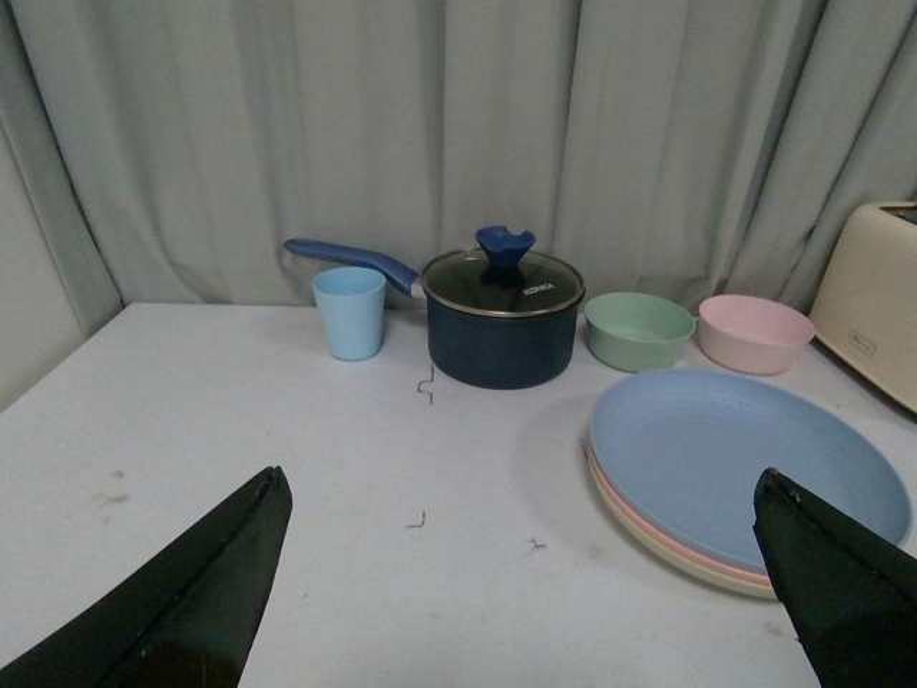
Prompt: Please estimate the fingertips' distance from the blue plate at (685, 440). (in mm)
Response: About 436mm from the blue plate.

